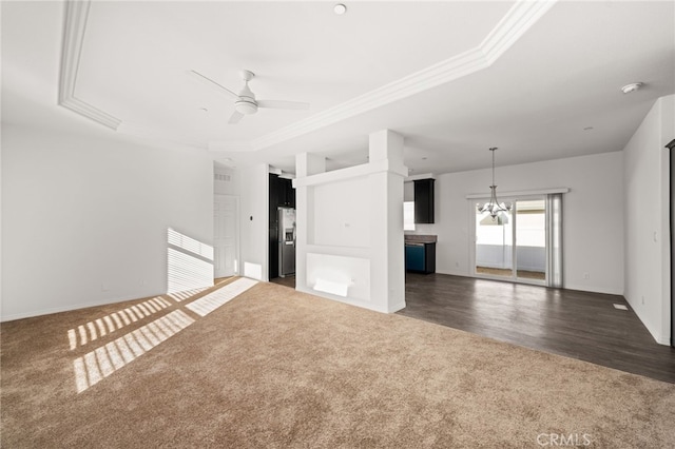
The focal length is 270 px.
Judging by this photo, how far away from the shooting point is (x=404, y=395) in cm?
208

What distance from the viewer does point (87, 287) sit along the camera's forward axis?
437 cm

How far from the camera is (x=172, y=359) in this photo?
264 cm

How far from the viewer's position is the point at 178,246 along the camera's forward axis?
5324 mm

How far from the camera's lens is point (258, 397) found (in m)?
2.06

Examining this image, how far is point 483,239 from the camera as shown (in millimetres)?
6855

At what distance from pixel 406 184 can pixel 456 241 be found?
2.15 m

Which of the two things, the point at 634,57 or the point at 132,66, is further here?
the point at 132,66

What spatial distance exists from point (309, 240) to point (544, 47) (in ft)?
13.9

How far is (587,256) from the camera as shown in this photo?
5.42 metres

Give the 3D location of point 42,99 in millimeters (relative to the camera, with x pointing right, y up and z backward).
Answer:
(-3549, 1505, -3229)

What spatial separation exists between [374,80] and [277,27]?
119 centimetres

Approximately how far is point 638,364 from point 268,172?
642 centimetres

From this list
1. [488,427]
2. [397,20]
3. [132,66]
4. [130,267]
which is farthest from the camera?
[130,267]

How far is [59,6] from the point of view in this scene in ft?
6.62

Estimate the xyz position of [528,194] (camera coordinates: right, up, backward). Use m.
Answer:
(4.34, 0.68, -6.08)

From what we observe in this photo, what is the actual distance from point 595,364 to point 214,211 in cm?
706

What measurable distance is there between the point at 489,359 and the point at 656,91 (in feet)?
11.0

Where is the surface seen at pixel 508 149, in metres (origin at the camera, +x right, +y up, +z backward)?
(3.24, 1.43, -5.07)

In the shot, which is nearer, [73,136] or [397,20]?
[397,20]

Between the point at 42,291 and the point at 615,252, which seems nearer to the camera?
the point at 42,291

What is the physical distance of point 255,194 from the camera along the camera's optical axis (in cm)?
655

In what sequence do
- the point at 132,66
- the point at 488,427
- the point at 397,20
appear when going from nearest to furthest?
the point at 488,427, the point at 397,20, the point at 132,66
